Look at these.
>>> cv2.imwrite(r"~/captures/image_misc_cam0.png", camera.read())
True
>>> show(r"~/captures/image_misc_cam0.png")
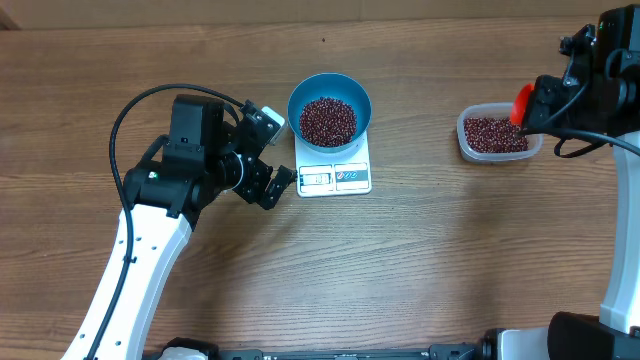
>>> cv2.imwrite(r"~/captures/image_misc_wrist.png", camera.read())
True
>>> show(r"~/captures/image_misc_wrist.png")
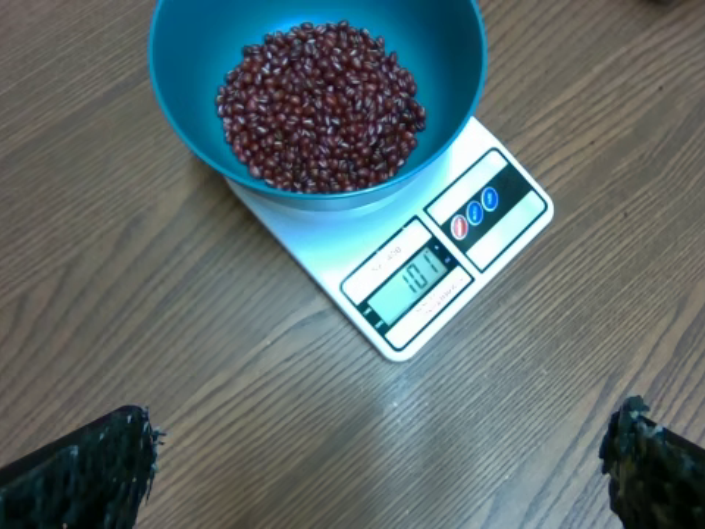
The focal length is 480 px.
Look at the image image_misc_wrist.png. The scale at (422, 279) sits 29cm from the camera.
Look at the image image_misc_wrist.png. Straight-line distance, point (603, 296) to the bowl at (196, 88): 28cm.
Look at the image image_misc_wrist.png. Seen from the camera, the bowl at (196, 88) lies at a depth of 27cm.
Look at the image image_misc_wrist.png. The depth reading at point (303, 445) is 29cm.
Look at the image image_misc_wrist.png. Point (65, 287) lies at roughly 31cm from the camera.
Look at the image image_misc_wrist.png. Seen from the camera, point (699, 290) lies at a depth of 31cm.
